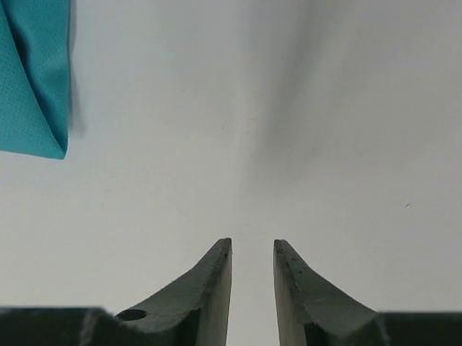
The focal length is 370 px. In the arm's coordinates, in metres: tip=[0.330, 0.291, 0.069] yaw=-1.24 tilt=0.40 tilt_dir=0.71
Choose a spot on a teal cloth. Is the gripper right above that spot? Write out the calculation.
Teal cloth: at (10, 64)
Spot straight below the gripper: (269, 185)
Gap right in the image ≈ -0.109 m
Gap up in the image ≈ 0.066 m
Image right, in the arm's axes = (cos(yaw), sin(yaw)) = (cos(-1.24), sin(-1.24)) = (0.325, -0.946)
Image up, in the arm's axes = (-sin(yaw), cos(yaw)) = (0.946, 0.325)
Move = gap right × image right + gap up × image up = -0.109 × (0.325, -0.946) + 0.066 × (0.946, 0.325) = (0.027, 0.125) m
New position = tip + move = (0.330, 0.291) + (0.027, 0.125) = (0.357, 0.416) m
Distance to move = √(0.027² + 0.125²) = 0.128 m
Lined up (within 0.02 m)? 0.128 ≥ 0.02, so no
